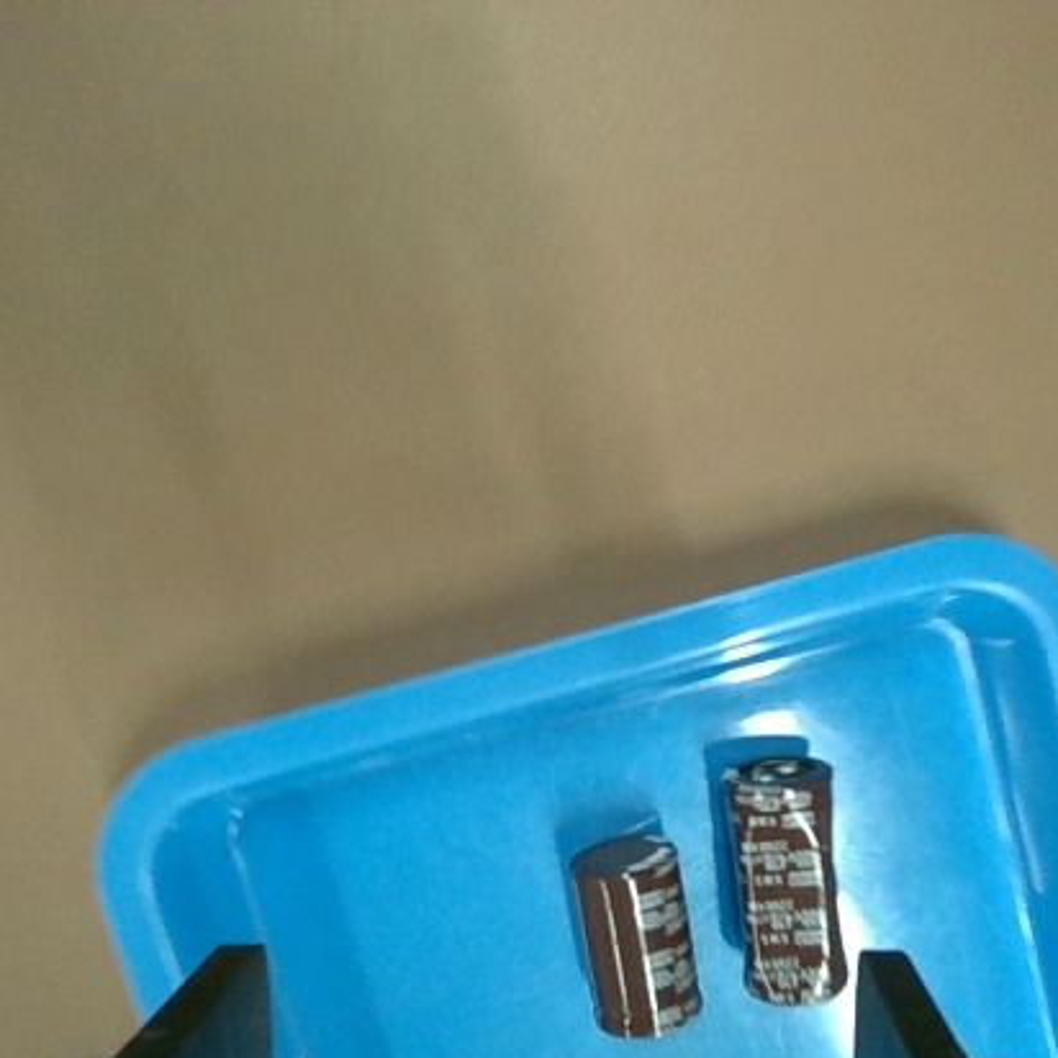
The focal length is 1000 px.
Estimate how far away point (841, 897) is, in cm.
28.7
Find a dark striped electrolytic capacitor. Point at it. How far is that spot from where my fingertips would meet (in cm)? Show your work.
Where the fingertips would meet: pixel (562, 1003), depth ≈ 16.4 cm
Dark striped electrolytic capacitor: pixel (630, 892), depth ≈ 25.3 cm
Ahead = object depth − fingertip depth = 25.3 − 16.4 = 8.9 cm
Right of the fingertips ≈ 1.2 cm
Down from the fingertips ≈ 0.5 cm
Distance = √(ahead² + right² + down²) = √(8.9² + 1.2² + 0.5²) = 9.0 cm
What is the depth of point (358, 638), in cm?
27.5
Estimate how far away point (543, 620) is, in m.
0.28
